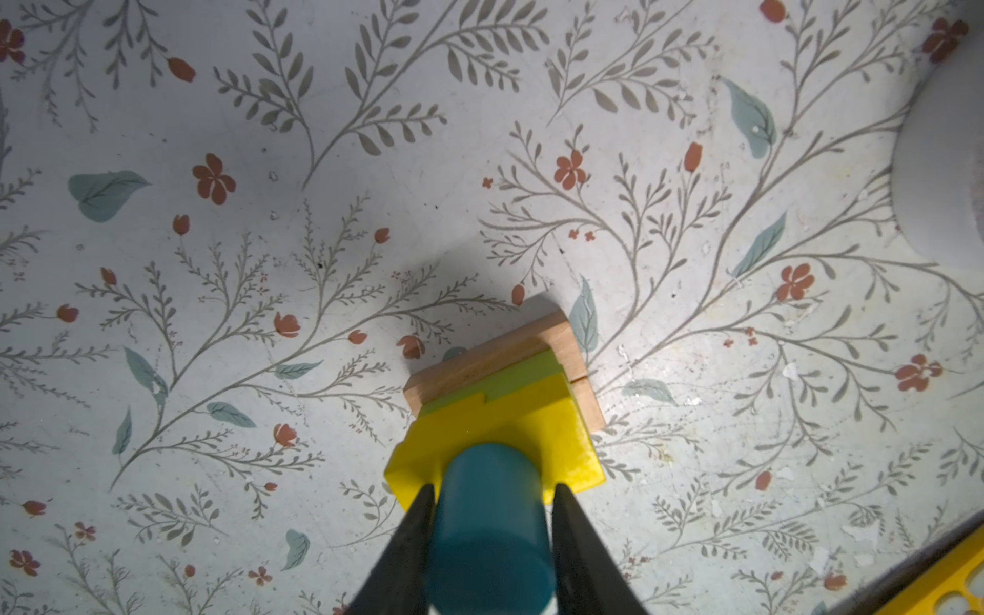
Q: my fingertips and the blue cylinder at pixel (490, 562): how far apart, in centimeters? Round it. Return JSON.
A: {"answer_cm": 2}
